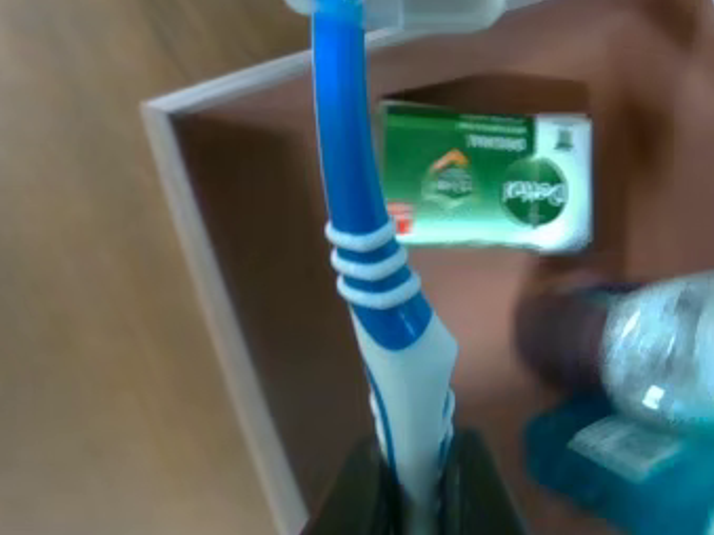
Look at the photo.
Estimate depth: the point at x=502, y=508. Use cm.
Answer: Estimated at 7.2cm.
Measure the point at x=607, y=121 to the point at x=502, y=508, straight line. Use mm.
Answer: It comes to 264mm.
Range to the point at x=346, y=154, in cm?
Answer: About 8.1cm from the camera.
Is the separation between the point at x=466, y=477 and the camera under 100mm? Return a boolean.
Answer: true
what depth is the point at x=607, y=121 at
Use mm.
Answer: That's 299mm.
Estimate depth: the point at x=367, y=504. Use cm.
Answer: Somewhere near 7.5cm.
